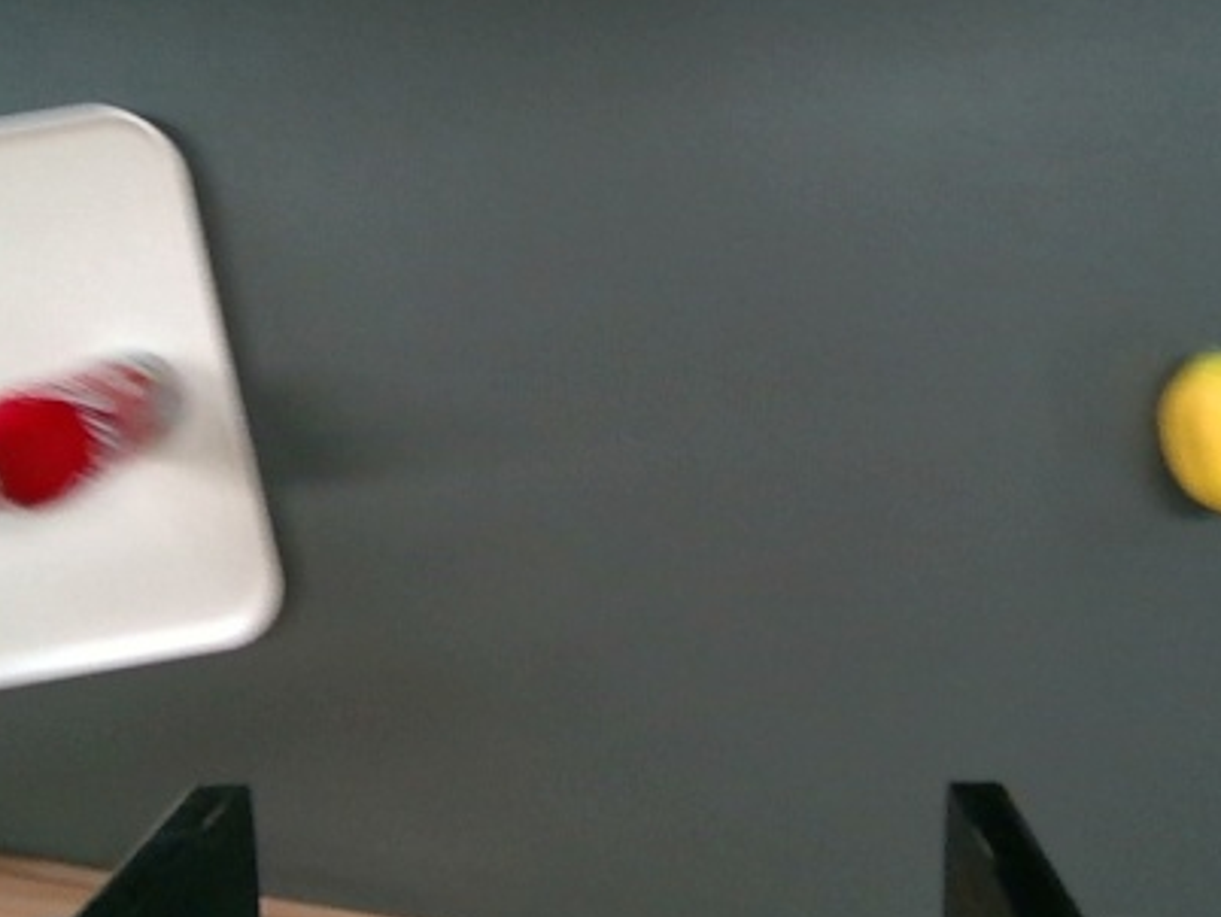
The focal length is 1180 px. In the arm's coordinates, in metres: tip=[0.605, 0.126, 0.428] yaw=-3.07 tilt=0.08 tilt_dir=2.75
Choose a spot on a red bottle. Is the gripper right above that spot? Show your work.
Red bottle: at (44, 438)
Where the gripper would land: (578, 365)
Error right in the image ≈ -0.209 m
Error up in the image ≈ -0.005 m
Image right, in the arm's axes = (cos(yaw), sin(yaw)) = (cos(-3.07), sin(-3.07)) = (-0.997, -0.072)
Image up, in the arm's axes = (-sin(yaw), cos(yaw)) = (0.072, -0.997)
Move = error right · image right + error up · image up = -0.209 · (-0.997, -0.072) + (-0.005) · (0.072, -0.997) = (0.208, 0.020) m
New position = tip + move = (0.605, 0.126) + (0.208, 0.020) = (0.813, 0.146) m
Distance to move = √(0.208² + 0.020²) = 0.209 m
Lined up (within 0.02 m)? 0.209 ≥ 0.02, so no
